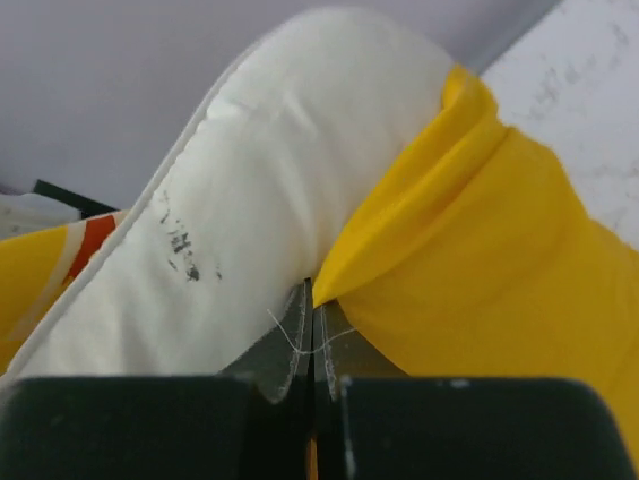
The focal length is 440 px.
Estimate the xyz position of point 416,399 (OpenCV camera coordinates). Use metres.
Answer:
(0.007, 0.012, 0.033)

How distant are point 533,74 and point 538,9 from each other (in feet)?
0.384

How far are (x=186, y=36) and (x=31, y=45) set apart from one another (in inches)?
7.89

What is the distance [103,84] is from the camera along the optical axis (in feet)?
2.037

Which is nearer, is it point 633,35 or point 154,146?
point 633,35

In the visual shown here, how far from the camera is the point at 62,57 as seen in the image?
58.5 cm

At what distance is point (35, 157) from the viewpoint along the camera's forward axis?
2.254 feet

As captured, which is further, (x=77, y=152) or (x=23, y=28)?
(x=77, y=152)

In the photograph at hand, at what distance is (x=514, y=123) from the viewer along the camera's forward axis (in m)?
0.600

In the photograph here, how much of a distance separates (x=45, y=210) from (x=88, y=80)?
0.320 meters

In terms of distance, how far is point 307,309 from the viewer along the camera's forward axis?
0.387ft

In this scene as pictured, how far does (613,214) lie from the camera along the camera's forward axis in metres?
0.484

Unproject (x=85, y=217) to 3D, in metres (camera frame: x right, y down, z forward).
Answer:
(-0.238, -0.022, 0.446)

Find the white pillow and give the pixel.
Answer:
(266,198)

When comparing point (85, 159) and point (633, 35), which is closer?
point (633, 35)

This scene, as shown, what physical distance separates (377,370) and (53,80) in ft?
2.276

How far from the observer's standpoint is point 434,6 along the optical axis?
64.0cm

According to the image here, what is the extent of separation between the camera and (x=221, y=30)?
1.918 ft

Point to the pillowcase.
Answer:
[502, 289]
